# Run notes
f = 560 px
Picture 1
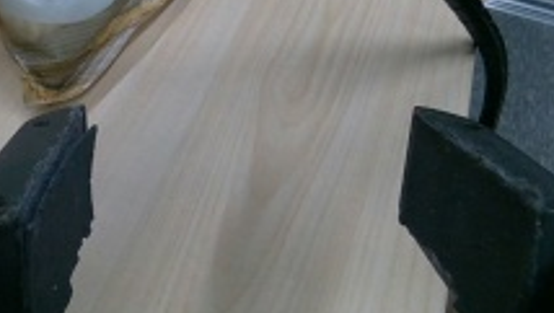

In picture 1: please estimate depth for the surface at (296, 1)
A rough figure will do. About 11in from the camera.
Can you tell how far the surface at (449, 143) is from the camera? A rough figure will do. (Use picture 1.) It's 4in away.
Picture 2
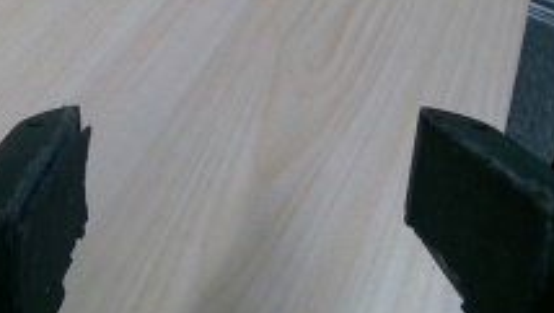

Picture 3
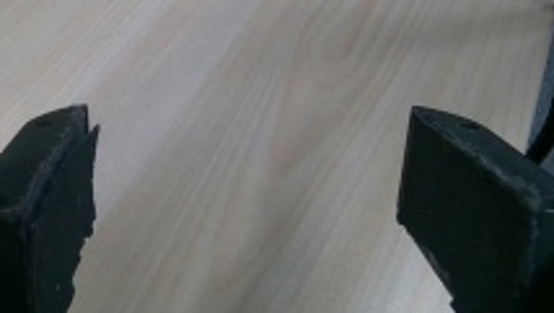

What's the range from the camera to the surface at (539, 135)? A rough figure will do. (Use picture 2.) About 43in from the camera.
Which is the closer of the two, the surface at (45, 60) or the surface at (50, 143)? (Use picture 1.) The surface at (50, 143) is closest.
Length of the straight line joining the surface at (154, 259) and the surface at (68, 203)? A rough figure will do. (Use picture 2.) 3in or so.
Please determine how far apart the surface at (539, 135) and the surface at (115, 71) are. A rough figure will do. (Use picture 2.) Somewhere around 41in.
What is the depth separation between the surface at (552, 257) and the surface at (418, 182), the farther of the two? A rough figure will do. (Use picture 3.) Just about 1in.
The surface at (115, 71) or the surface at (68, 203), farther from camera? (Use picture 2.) The surface at (115, 71) sits farther back.
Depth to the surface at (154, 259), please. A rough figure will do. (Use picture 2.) Looks like 6in.
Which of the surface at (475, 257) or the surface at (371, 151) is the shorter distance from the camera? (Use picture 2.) Should be the surface at (475, 257).
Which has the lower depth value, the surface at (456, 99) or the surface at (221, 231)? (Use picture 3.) The surface at (221, 231) is nearer the lens.
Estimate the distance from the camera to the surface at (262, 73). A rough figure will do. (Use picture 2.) The camera is 8in from the surface at (262, 73).
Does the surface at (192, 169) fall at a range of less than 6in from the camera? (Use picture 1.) no
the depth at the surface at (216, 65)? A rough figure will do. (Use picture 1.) Approximately 10in.
